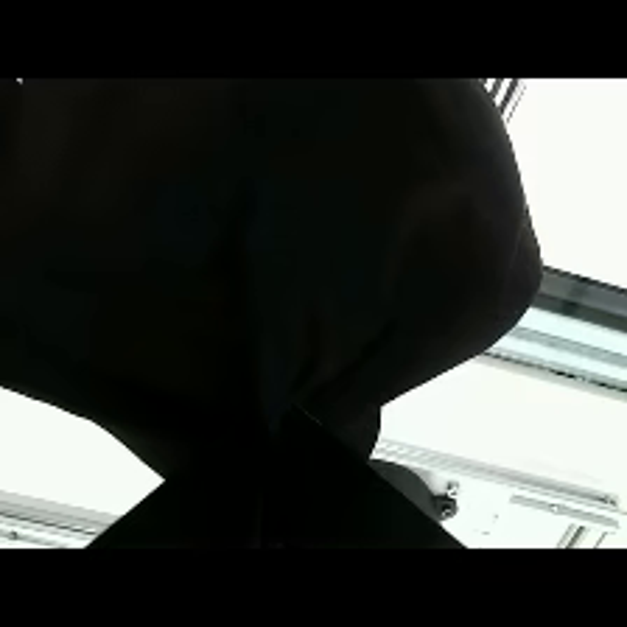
> If I'm looking through this camera, how far away is the spot at pixel (x=622, y=261)? A rough figure will do.
about 39 cm
> quick q: the spot at pixel (x=603, y=267) farther from cam than the spot at pixel (x=424, y=460)? Answer yes or no.
no
> Camera distance of the spot at pixel (x=575, y=188)? A rough figure will do.
about 37 cm
> distance camera the spot at pixel (x=566, y=468)
A rough figure will do.
about 46 cm
> What distance separates the spot at pixel (x=622, y=261) from the spot at pixel (x=603, y=267)? A rough figure will do.
about 1 cm
> Camera-to-spot at pixel (x=524, y=460) range? A rough figure will do.
about 46 cm
